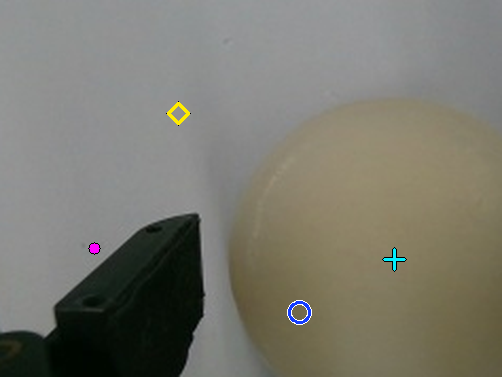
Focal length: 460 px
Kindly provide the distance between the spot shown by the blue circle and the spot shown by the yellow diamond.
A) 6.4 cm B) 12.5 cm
A) 6.4 cm
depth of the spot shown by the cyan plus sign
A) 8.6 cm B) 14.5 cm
A) 8.6 cm
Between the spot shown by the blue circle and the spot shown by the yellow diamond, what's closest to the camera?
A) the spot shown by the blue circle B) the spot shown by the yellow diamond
A) the spot shown by the blue circle
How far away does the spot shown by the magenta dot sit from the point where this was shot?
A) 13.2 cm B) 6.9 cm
A) 13.2 cm
